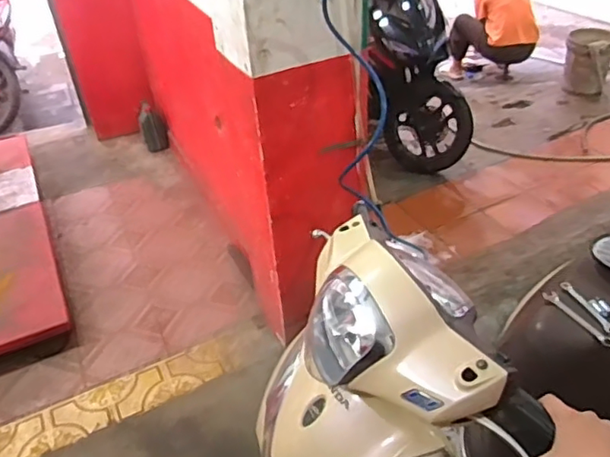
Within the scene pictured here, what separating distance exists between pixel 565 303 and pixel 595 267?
137 millimetres

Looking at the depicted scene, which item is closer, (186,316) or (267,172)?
(267,172)

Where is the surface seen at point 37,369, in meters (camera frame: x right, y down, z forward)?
(-0.967, 0.511, 2.130)

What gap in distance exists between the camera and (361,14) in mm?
1475

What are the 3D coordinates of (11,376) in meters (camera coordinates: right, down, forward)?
(-1.057, 0.537, 2.127)

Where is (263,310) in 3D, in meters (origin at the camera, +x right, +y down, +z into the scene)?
(-0.147, 0.302, 2.115)

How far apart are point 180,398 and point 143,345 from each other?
0.268 metres

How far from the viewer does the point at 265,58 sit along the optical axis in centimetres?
145.6

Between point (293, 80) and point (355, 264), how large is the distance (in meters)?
0.793

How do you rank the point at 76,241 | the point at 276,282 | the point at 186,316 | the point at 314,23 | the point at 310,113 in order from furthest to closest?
the point at 76,241
the point at 186,316
the point at 276,282
the point at 310,113
the point at 314,23

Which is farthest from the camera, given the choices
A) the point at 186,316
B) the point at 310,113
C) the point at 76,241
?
the point at 76,241

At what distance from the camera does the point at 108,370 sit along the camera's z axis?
6.767 ft

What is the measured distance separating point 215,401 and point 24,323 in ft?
2.702

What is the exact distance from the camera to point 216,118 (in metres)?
2.235

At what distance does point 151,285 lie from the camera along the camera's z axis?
239.6 centimetres

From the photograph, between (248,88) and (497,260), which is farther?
(497,260)

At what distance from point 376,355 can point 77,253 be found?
87.50 inches

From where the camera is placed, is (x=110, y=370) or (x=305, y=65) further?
(x=110, y=370)

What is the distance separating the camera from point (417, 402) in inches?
29.51

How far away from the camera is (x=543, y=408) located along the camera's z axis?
0.694m

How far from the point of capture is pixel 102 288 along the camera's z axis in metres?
2.445

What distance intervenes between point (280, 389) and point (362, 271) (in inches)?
12.95

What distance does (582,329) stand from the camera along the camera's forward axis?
43.34 inches
